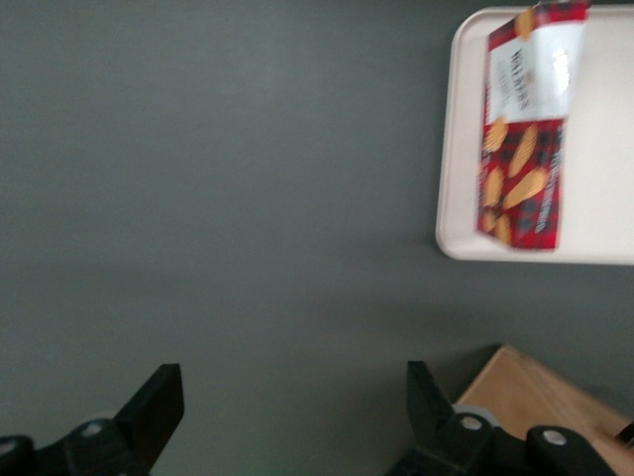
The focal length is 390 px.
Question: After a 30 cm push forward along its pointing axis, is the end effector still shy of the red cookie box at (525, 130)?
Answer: nope

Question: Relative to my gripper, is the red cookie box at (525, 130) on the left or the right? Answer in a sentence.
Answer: Relative to the gripper, the red cookie box at (525, 130) is on the right.

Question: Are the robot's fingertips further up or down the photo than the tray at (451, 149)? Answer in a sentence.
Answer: The robot's fingertips are further down in the photo.

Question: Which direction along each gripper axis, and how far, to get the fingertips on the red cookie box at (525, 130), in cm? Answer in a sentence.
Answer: Measured from the fingertips in the gripper frame, the red cookie box at (525, 130) lies 19.9 cm right, 12.2 cm up and 20.2 cm forward.

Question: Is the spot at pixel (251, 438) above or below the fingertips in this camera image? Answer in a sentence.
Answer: In the camera image, the spot at pixel (251, 438) is below the fingertips.

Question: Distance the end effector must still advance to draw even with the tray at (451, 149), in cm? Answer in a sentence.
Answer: Only counting the approach direction, the tray at (451, 149) is forward of the fingertip plane by 29.0 cm.

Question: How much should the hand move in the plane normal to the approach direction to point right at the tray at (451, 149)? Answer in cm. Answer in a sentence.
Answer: Aligning the claw with the tray at (451, 149) in the gripper frame takes 16.2 cm right and 11.2 cm up.

